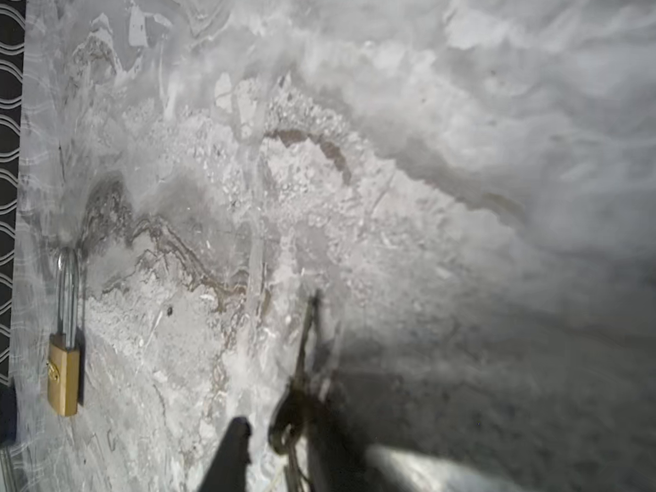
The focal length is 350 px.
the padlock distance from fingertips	22.6 cm
